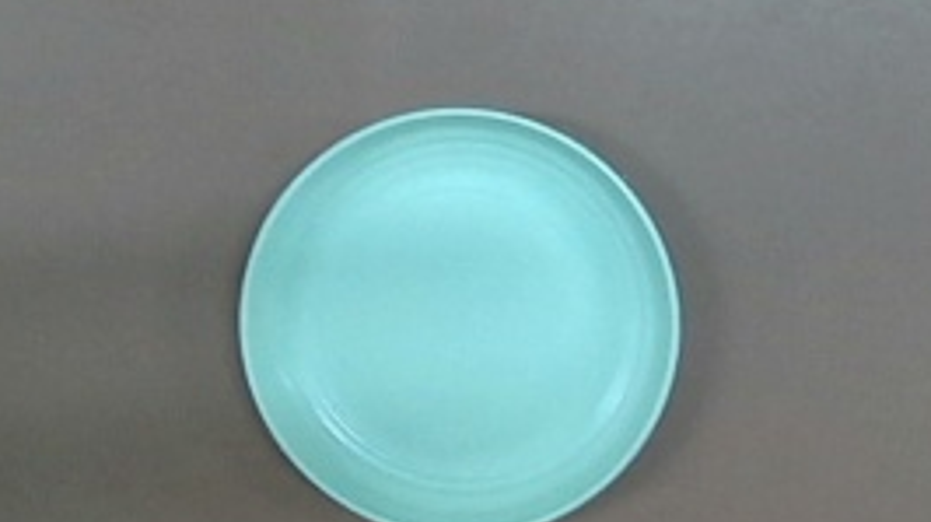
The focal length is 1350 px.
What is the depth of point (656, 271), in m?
0.61
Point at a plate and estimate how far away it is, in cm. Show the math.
Position in the image: (456, 282)
Edge pixels: (239, 324), (677, 324)
Apparent size = 677 - 239 = 438 px
True size ≈ 19.8 cm
Distance from the camera = focal length * true size / apparent size = 1350 * 19.8 / 438 = 61.0 cm
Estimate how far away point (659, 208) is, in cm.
62.7
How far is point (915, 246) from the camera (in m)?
0.63
